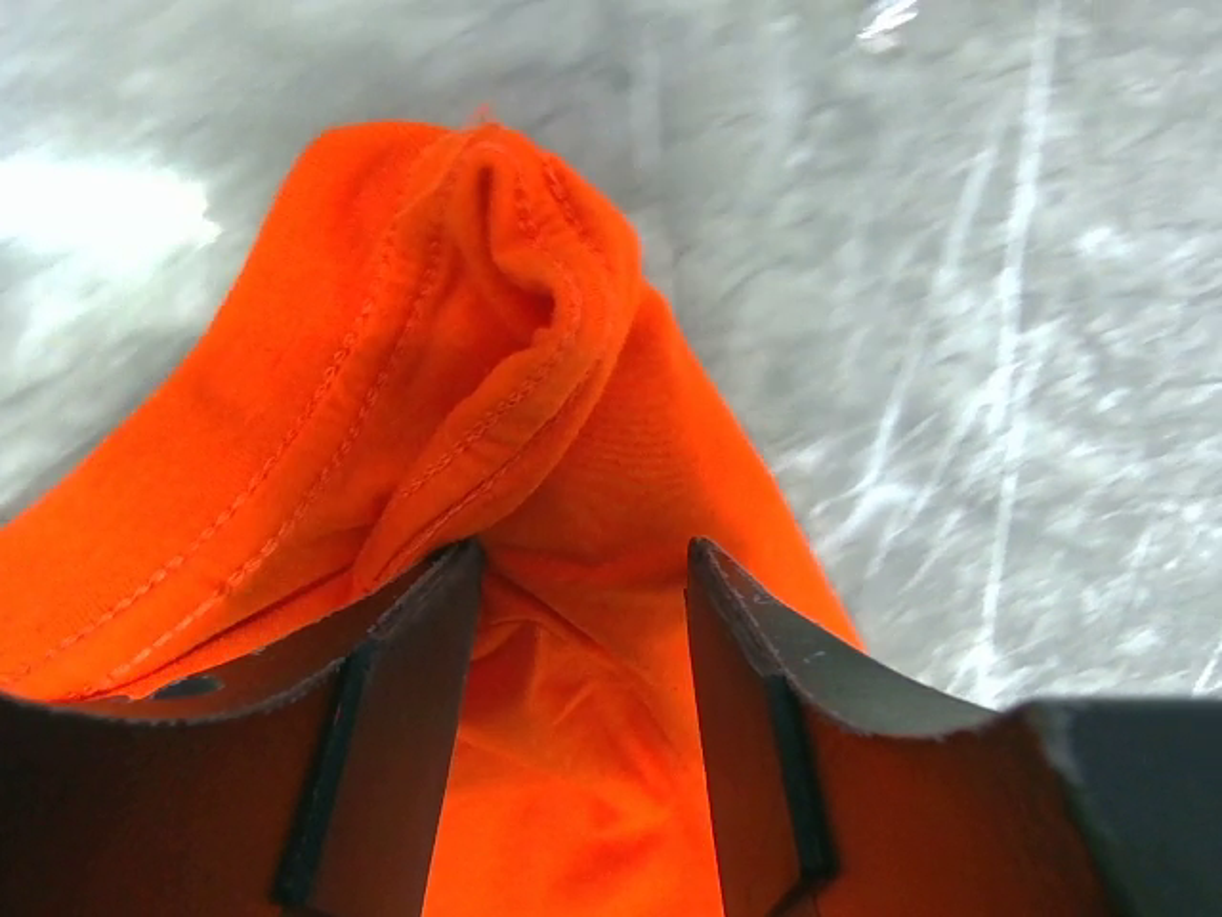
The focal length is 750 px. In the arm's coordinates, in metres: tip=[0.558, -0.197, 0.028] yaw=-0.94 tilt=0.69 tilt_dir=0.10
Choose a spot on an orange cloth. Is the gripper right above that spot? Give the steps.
Orange cloth: pixel (443, 358)
Going straight down, the gripper lands at: (571, 544)
Error right in the picture ≈ -0.023 m
Error up in the picture ≈ 0.039 m
Picture right, in the arm's axes = (cos(yaw), sin(yaw)) = (cos(-0.94), sin(-0.94)) = (0.590, -0.808)
Picture up, in the arm's axes = (-sin(yaw), cos(yaw)) = (0.808, 0.590)
Move = error right · picture right + error up · picture up = -0.023 · (0.590, -0.808) + 0.039 · (0.808, 0.590) = (0.018, 0.042) m
New position = tip + move = (0.558, -0.197) + (0.018, 0.042) = (0.576, -0.155) m
Length of the move = √(0.018² + 0.042²) = 0.046 m
Lined up (within 0.02 m)? 0.046 ≥ 0.02, so no
